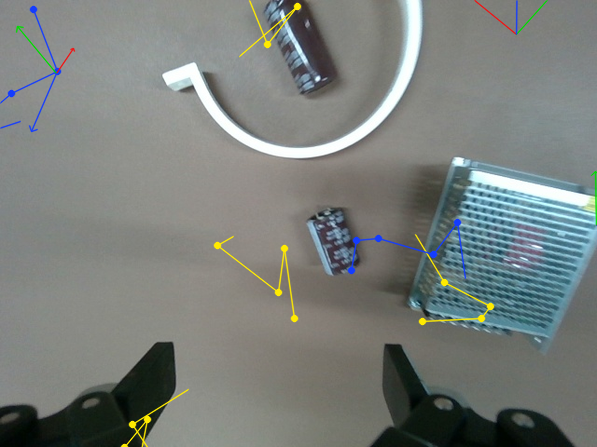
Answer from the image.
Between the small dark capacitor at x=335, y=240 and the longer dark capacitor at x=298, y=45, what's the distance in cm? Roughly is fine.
14 cm
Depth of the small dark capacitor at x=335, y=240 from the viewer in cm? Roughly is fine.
27 cm
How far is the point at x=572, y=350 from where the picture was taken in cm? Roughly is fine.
32 cm
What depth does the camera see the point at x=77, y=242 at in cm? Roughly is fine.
31 cm
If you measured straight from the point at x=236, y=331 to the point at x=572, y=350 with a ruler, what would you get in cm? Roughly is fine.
30 cm
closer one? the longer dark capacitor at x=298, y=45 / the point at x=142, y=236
the longer dark capacitor at x=298, y=45
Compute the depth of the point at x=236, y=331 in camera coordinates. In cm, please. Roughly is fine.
33 cm
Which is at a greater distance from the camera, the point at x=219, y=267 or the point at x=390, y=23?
the point at x=219, y=267
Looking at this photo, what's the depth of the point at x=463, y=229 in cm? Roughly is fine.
26 cm
